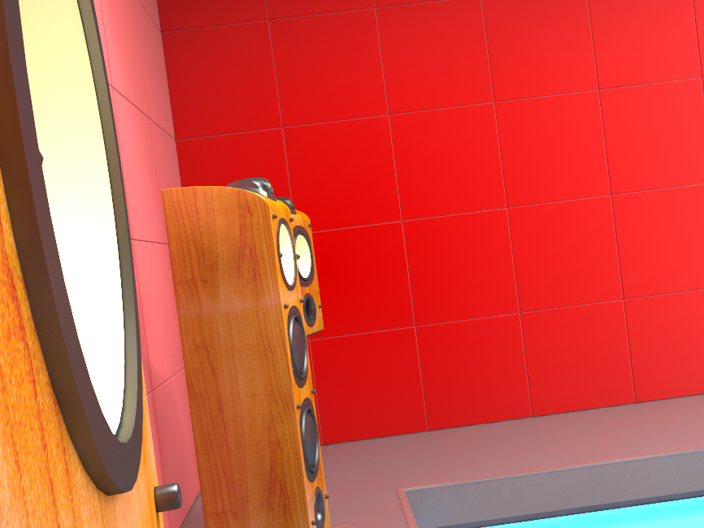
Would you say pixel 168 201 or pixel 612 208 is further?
pixel 612 208

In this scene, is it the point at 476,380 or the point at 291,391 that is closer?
the point at 291,391

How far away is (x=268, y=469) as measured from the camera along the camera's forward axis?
4.96ft

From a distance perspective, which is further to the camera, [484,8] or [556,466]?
[484,8]

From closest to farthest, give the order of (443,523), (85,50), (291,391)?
1. (85,50)
2. (291,391)
3. (443,523)

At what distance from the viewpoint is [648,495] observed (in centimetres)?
262

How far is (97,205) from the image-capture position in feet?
0.77

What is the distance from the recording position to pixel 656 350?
135 inches

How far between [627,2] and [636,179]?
83 centimetres

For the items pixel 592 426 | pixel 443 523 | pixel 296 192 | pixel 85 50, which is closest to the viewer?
pixel 85 50

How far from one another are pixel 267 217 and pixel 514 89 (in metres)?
2.24

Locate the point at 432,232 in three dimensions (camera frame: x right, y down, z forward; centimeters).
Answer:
(38, -15, 339)

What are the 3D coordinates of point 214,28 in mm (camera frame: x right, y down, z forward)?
(-637, -1091, 3352)

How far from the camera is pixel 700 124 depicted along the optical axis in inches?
135

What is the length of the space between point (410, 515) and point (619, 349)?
160 centimetres

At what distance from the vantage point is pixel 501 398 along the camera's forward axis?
11.2 feet

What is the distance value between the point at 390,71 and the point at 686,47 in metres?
1.41

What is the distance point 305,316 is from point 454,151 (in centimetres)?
160

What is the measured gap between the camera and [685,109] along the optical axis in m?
3.44

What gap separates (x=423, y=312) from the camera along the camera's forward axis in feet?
11.1

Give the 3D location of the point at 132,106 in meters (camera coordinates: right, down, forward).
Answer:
(-0.79, -0.56, 2.58)

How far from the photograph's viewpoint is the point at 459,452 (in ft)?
9.76

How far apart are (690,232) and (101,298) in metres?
3.64
